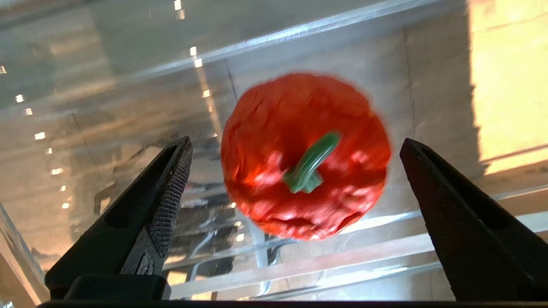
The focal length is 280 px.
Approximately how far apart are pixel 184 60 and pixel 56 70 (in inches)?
4.03

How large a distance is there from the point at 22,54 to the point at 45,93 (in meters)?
0.031

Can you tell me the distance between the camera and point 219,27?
0.685 ft

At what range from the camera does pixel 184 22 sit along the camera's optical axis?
8.17 inches

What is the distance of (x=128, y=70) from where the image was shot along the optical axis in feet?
0.718

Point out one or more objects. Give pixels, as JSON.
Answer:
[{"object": "fruit", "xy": [304, 155]}]

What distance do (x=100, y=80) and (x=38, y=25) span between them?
2.17 inches

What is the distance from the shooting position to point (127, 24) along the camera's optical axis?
0.208 meters

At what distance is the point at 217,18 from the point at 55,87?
0.472 feet

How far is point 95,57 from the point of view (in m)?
0.216

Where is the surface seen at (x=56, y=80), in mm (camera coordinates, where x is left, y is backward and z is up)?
(174, -221, 59)

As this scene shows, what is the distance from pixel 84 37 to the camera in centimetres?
21.1

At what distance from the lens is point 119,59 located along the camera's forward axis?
0.216m

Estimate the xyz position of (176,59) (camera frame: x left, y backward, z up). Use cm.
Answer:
(7.7, -21.7, 7.4)

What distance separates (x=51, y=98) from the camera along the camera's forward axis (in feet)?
0.740
